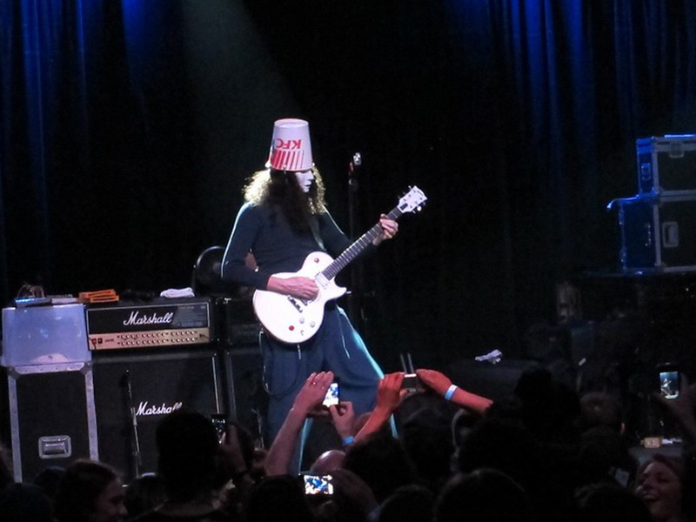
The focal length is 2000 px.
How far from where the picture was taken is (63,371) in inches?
446

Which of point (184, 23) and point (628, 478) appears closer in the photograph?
point (628, 478)

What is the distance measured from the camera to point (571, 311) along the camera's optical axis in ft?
47.6

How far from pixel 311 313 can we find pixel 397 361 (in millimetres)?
4807

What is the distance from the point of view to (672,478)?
5711 millimetres

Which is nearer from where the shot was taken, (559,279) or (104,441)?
(104,441)

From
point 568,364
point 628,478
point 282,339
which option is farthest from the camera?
point 568,364

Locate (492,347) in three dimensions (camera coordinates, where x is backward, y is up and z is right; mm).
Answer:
(-15080, -651, 1090)

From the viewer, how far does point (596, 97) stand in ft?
49.9

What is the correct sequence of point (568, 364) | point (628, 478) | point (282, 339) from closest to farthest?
1. point (628, 478)
2. point (282, 339)
3. point (568, 364)

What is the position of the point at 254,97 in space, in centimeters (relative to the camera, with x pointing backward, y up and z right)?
(-1456, 119, -68)

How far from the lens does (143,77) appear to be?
14161 millimetres

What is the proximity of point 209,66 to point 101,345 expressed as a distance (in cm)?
338

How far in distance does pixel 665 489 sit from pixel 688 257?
8.17m

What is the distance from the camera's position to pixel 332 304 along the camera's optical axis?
407 inches

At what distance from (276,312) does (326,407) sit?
2561mm

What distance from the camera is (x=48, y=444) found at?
37.0ft

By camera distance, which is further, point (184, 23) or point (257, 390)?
point (184, 23)

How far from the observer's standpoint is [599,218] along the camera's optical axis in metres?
15.4

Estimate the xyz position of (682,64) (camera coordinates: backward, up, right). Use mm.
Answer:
(-15229, 1491, 2542)

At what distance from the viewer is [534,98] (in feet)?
49.3

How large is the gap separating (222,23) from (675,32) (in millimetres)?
3490

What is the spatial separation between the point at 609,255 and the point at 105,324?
5150 mm
